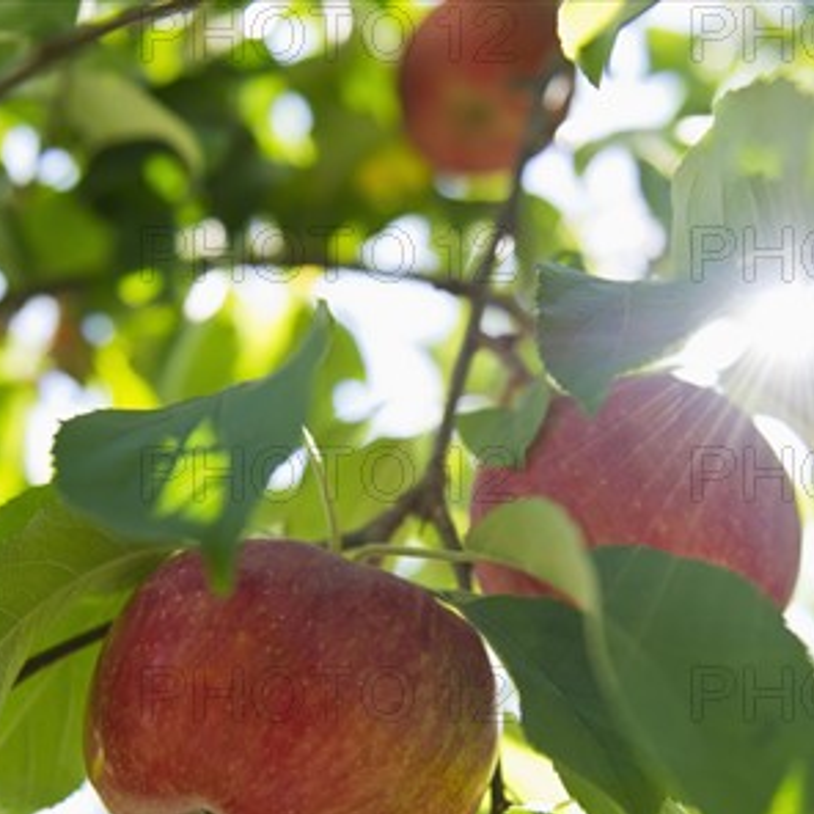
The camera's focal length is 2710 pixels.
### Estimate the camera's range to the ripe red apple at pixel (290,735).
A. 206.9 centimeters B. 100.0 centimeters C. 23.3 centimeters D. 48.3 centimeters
D

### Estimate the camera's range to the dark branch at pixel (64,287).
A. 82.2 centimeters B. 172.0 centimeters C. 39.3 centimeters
A

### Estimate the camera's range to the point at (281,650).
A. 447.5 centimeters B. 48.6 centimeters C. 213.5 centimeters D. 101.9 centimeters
B

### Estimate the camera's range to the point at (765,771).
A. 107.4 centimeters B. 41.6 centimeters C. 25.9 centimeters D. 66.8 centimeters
B

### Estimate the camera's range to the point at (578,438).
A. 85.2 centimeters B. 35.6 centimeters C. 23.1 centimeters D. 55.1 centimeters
D

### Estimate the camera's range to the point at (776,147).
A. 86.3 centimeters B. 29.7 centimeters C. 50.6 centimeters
C

